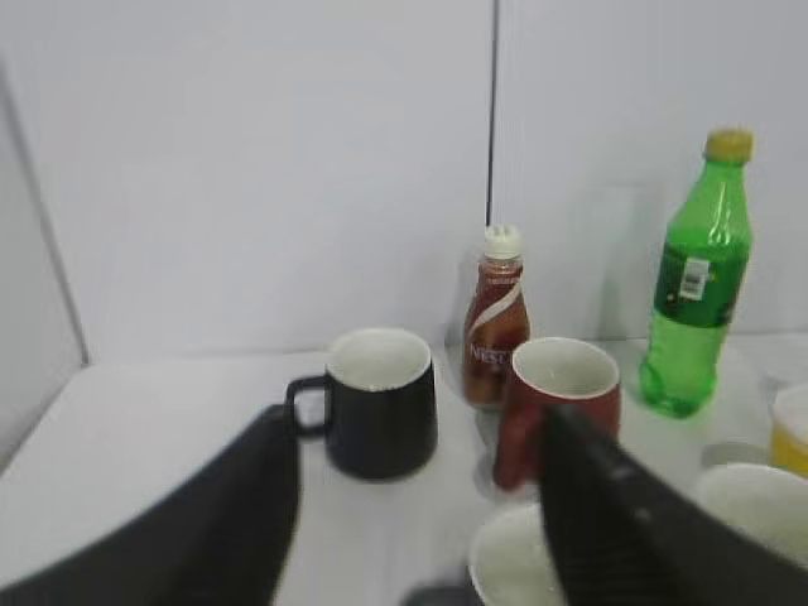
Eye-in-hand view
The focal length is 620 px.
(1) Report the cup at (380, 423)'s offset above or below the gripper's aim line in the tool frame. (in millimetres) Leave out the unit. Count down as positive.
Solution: 181
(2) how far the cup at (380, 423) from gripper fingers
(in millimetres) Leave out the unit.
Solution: 331
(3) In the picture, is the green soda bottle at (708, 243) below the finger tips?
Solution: no
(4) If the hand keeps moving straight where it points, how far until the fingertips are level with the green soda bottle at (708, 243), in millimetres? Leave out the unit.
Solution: 344
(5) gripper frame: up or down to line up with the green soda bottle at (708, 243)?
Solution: down
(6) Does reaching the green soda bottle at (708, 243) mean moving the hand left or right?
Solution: right
